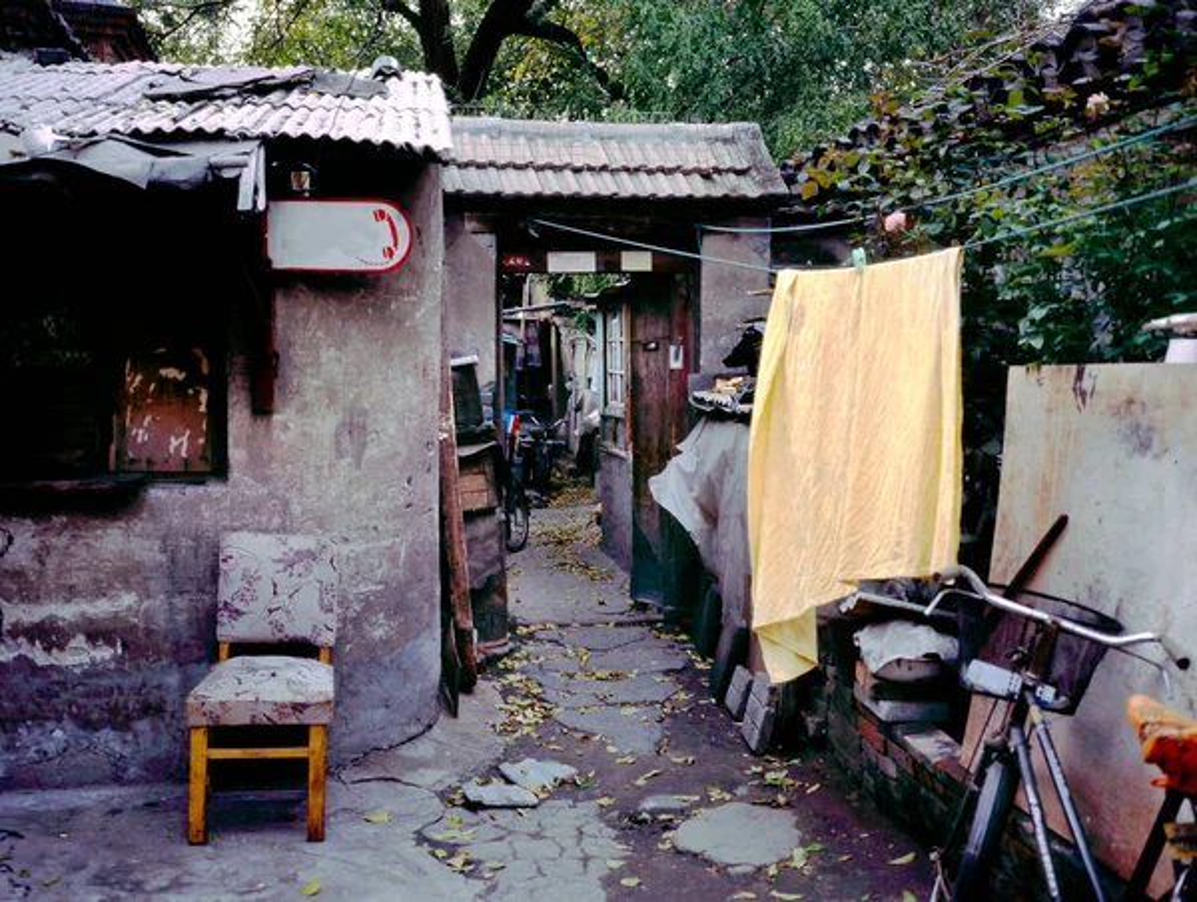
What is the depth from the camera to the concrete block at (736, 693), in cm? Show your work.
Opposite edges: (744, 667), (731, 717)
Real span across the line of sight ≈ 36.9 cm
Span in pixels = √((744 − 731)² + (717 − 667)²) = 52 px
Focal length ≈ 1050 px
Depth = focal length × real span ÷ span in pixels = 1050 × 36.9 ÷ 52 = 745.1 cm
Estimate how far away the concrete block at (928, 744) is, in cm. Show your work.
Opposite edges: (899, 743), (959, 745)
Real span across the line of sight ≈ 29.7 cm
Span in pixels = √((959 − 899)² + (745 − 743)²) = 60 px
Depth = focal length × real span ÷ span in pixels = 1050 × 29.7 ÷ 60 = 519.8 cm
